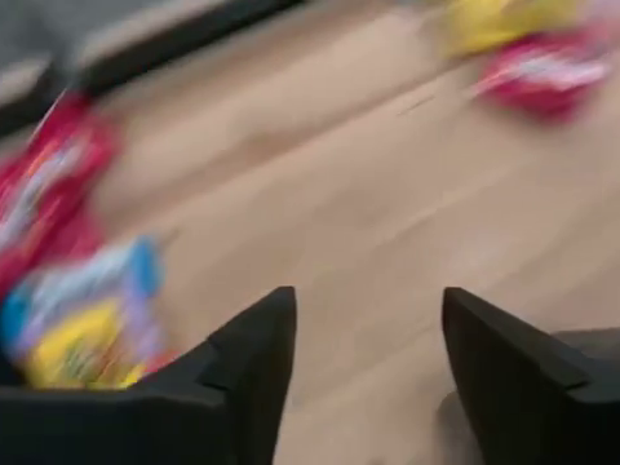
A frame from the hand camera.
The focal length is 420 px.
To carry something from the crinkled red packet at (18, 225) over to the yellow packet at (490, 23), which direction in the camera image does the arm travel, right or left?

right

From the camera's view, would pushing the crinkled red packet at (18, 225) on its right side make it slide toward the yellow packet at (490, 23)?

no

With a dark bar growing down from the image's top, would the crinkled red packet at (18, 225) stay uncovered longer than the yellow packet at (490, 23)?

yes

